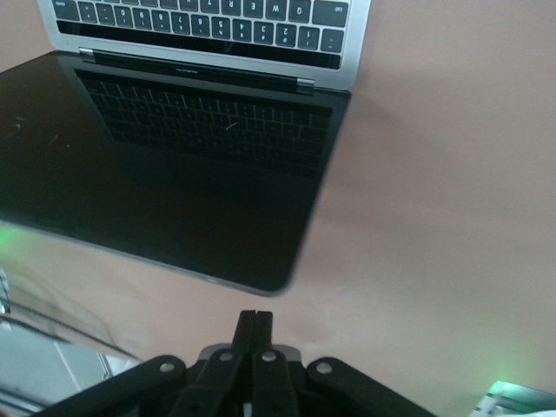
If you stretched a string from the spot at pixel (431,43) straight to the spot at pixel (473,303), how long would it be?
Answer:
27.5 cm
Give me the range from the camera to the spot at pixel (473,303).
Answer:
36.8 cm
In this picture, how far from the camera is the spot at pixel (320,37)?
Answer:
26.3 cm
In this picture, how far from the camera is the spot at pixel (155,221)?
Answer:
16.6 cm
